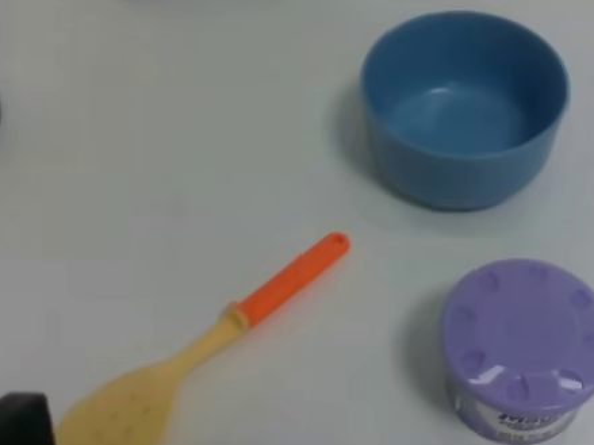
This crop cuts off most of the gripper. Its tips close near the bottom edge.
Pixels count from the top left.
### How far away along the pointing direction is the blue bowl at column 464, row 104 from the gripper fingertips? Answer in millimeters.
393

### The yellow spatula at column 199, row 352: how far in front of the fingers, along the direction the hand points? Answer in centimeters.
25.4

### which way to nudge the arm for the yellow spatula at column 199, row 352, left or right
left

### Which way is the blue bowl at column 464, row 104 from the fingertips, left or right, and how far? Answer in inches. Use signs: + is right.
2.1

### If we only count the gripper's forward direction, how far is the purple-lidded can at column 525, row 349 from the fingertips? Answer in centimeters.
20.4

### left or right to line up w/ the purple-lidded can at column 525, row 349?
right

